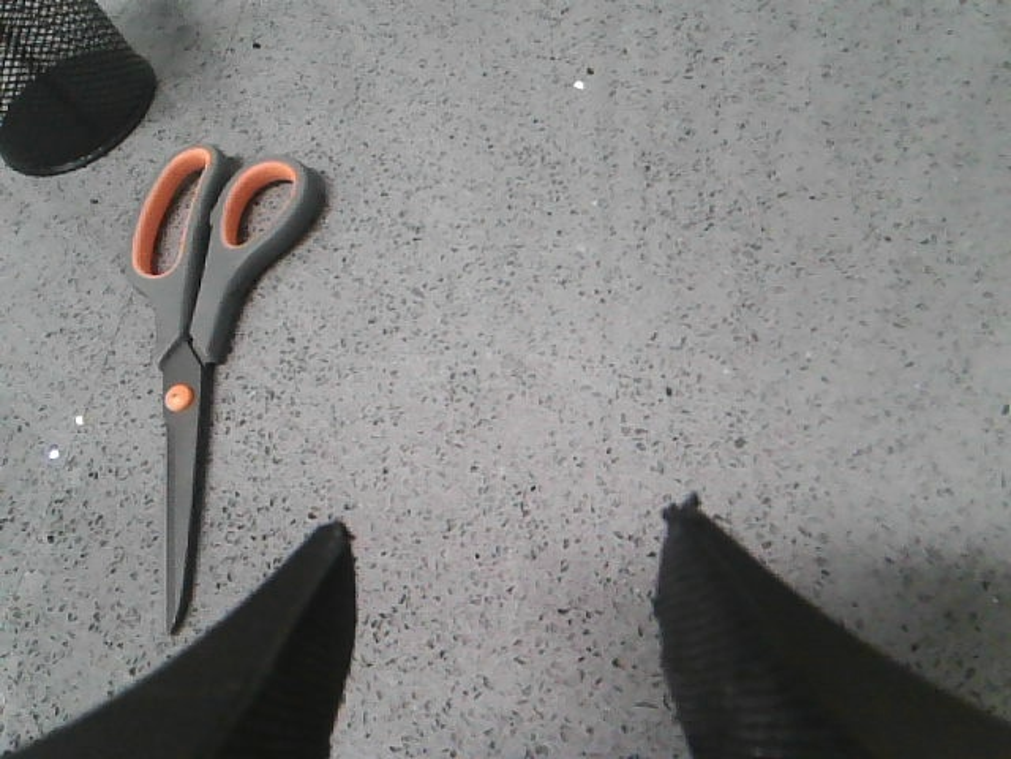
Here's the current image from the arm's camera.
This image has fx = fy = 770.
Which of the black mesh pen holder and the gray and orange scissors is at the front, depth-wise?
the gray and orange scissors

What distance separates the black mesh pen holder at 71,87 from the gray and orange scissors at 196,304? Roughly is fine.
about 137 mm

